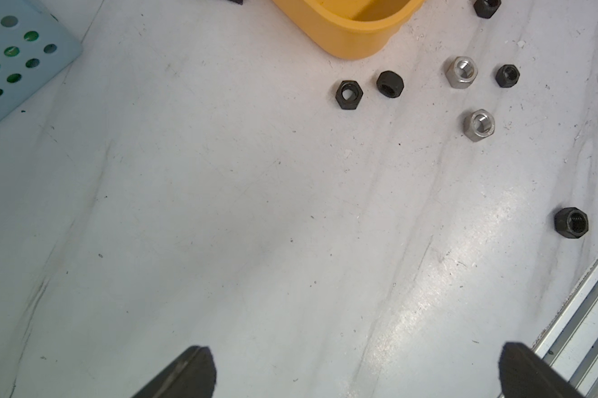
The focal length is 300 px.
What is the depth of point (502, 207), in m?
0.277
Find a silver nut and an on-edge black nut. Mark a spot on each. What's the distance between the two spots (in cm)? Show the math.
Silver nut: pixel (460, 74), depth ≈ 28.2 cm
On-edge black nut: pixel (391, 84), depth ≈ 25.5 cm
Gap in the image plane ≈ 7.0 cm
Depth gap = 28.2 − 25.5 = 2.7 cm
Straight-line distance = √(gap in the image plane² + depth gap²) = √(7.0² + 2.7²) = 7.5 cm
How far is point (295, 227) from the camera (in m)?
0.248
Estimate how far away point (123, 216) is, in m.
0.230
